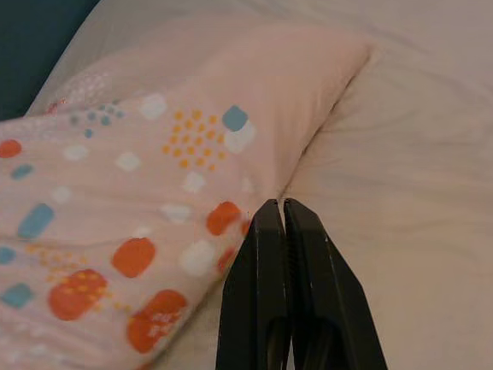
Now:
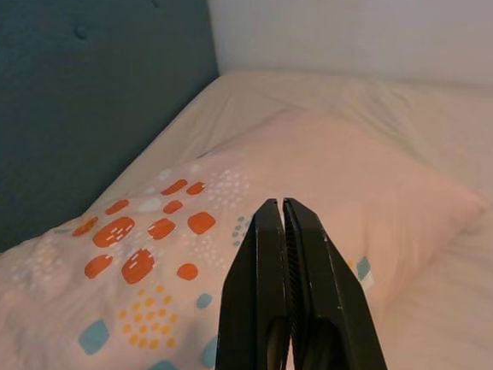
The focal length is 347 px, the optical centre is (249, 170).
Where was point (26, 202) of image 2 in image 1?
out of view
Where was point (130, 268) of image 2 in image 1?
out of view
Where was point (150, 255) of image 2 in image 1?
out of view
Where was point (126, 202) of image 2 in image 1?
out of view
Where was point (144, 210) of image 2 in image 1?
out of view
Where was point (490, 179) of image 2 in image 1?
[378, 47]
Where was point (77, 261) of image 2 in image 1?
out of view
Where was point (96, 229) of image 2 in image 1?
out of view
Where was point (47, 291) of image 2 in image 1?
out of view
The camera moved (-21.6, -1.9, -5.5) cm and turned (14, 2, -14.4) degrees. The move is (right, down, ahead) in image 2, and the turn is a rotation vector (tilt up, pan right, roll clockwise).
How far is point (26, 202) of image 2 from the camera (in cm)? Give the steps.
In image 1: out of view, so can't triangulate
Depth ≈ 52.1 cm
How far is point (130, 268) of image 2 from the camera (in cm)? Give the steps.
In image 1: out of view, so can't triangulate
Depth ≈ 34.6 cm
